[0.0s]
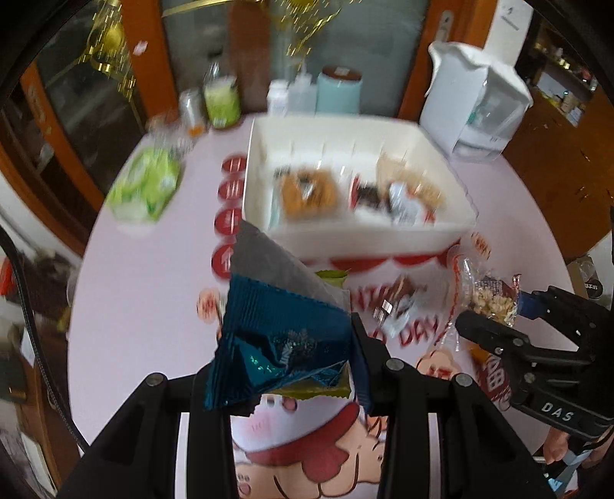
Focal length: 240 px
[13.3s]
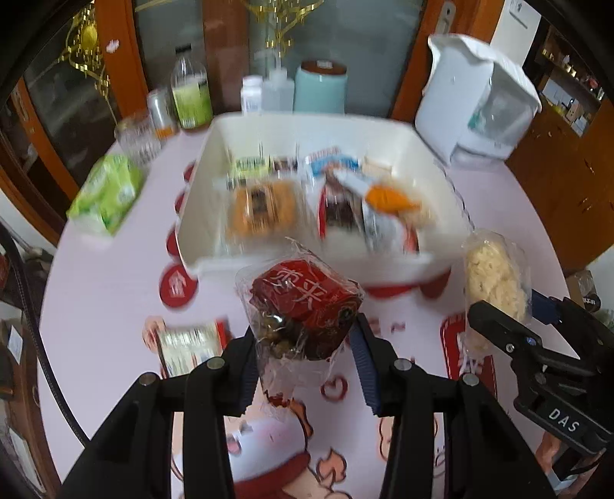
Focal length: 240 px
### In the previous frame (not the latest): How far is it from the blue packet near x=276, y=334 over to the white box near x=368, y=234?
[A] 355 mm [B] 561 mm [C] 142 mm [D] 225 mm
[D] 225 mm

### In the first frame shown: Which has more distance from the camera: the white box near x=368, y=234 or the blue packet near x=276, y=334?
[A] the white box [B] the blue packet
[A] the white box

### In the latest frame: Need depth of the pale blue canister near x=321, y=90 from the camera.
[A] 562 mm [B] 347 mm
[B] 347 mm

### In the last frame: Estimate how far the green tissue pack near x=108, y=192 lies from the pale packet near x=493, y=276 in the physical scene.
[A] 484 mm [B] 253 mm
[A] 484 mm

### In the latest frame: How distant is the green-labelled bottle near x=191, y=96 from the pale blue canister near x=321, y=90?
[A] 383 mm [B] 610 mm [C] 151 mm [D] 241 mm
[D] 241 mm

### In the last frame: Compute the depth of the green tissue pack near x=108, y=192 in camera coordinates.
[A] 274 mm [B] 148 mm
[A] 274 mm

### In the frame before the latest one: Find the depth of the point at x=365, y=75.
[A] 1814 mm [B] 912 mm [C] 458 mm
[C] 458 mm

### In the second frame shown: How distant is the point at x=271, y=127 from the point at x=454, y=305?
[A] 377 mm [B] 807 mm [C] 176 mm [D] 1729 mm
[A] 377 mm

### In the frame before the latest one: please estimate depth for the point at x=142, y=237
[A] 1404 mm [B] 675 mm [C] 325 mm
[C] 325 mm

